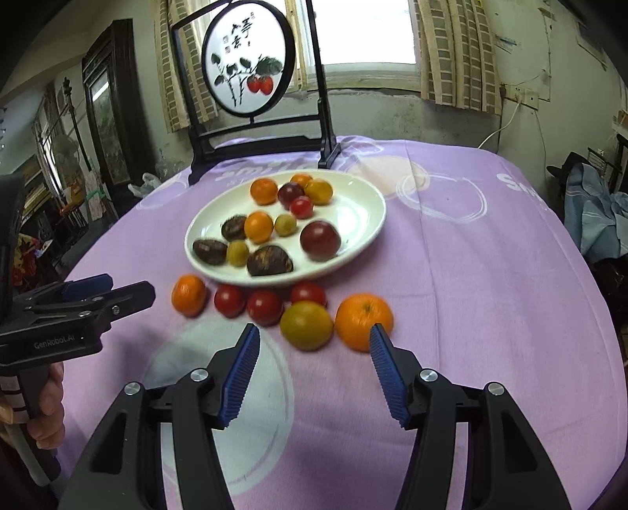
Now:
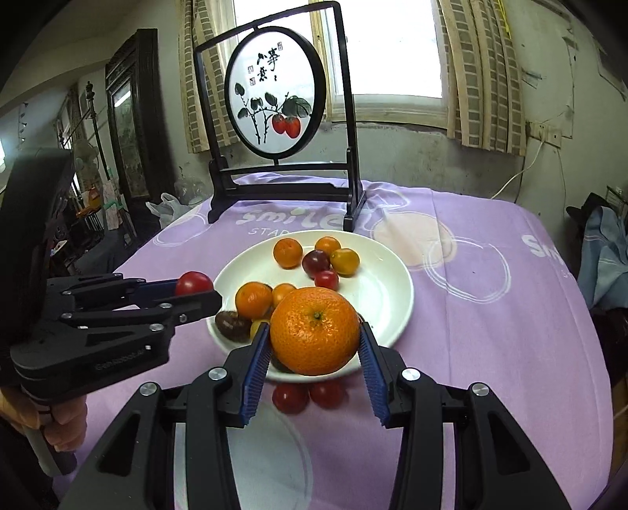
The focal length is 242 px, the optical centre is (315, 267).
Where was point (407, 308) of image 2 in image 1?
[380, 218]
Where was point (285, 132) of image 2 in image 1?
[259, 91]
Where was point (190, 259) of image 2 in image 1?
[171, 216]
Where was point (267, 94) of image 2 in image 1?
[241, 59]
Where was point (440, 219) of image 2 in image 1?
[413, 160]
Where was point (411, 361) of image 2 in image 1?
[391, 271]
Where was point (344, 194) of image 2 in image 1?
[318, 144]
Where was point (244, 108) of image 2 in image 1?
[220, 75]
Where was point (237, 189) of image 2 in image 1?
[215, 152]
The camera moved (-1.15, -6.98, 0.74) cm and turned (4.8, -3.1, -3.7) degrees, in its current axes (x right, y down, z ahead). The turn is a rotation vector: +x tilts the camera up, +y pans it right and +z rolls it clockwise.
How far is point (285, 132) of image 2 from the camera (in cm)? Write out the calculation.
Same point in image 1: (259, 91)
Lens distortion: too large to triangulate
Depth: about 42.0 cm
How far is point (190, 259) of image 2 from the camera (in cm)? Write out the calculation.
Same point in image 1: (171, 216)
Lens distortion: too large to triangulate
Depth: about 42.1 cm
